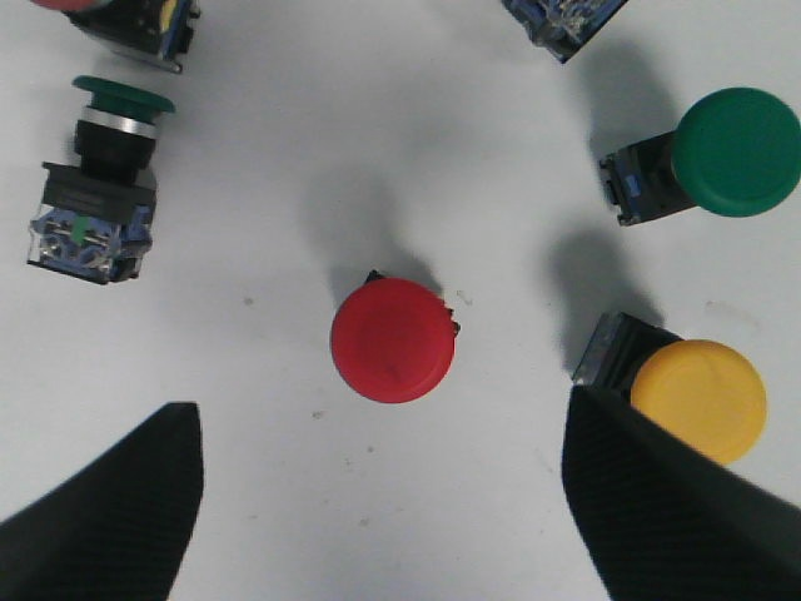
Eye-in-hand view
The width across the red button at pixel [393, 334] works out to 39 mm.
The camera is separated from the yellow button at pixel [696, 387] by 183 mm.
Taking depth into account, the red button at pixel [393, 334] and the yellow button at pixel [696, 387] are 91 mm apart.
